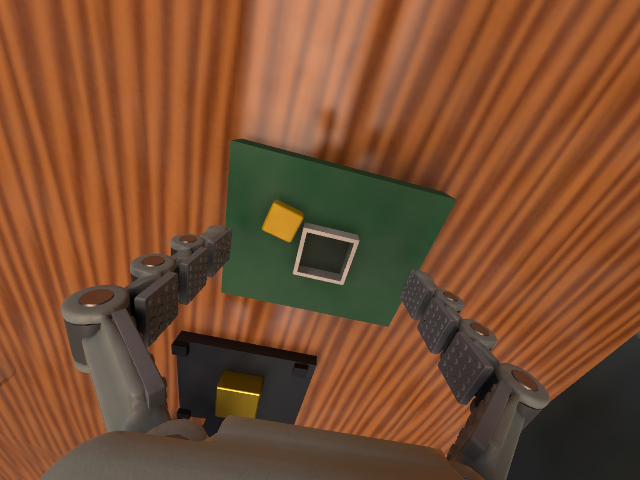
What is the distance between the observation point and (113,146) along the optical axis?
0.17 m

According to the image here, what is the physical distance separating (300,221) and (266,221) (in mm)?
24

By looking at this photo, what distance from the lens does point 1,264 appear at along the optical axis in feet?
0.74

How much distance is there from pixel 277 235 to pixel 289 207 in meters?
0.02

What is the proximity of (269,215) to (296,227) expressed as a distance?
0.02 metres

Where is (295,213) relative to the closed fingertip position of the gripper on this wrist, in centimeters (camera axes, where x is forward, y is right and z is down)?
(1.1, -1.8, -3.4)

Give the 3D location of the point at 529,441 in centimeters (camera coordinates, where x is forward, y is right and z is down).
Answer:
(166.9, 154.1, 148.2)

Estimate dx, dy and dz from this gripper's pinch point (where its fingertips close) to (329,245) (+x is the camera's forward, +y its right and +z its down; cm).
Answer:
(3.0, 0.7, -1.1)

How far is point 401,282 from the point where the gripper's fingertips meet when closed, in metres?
0.09

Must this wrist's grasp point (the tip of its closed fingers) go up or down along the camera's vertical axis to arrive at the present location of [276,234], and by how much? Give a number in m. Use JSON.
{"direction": "up", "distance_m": 0.020}

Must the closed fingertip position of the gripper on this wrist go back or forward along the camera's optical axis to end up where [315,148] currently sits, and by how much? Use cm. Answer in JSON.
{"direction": "forward", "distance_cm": 2.0}

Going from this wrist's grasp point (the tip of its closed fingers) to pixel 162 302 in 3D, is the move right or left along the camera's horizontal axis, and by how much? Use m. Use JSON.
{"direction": "left", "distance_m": 0.058}

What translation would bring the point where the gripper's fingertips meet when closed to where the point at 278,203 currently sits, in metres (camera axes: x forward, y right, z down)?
(0.009, -0.029, -0.041)

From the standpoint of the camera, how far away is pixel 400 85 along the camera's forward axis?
0.15 meters

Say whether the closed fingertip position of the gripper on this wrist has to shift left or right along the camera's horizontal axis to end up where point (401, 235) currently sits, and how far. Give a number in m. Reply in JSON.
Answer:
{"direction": "right", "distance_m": 0.062}

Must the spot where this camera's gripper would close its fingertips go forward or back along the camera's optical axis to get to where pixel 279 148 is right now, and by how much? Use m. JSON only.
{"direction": "forward", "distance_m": 0.021}

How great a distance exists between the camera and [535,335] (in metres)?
0.25

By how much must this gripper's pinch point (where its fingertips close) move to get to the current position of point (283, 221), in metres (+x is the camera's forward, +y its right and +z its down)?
(0.013, -0.026, -0.029)

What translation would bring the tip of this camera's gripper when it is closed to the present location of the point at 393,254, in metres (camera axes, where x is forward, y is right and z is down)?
(0.034, 0.059, -0.004)

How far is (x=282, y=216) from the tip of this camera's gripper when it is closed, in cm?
4.3
